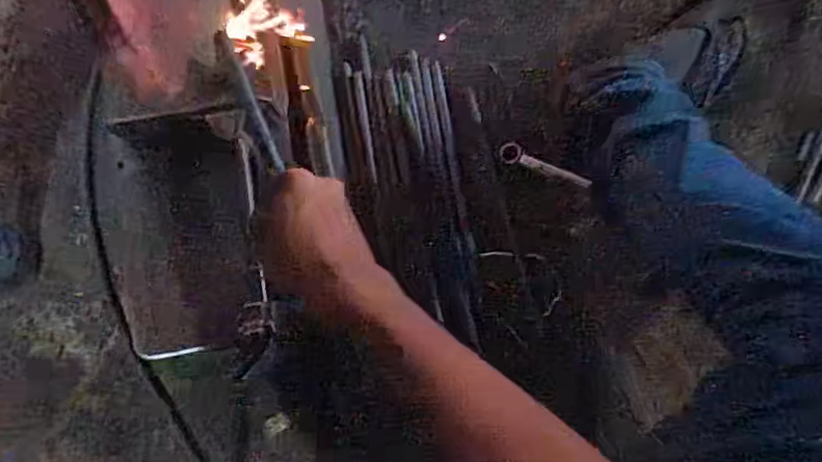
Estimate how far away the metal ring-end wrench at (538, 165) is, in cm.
72.4
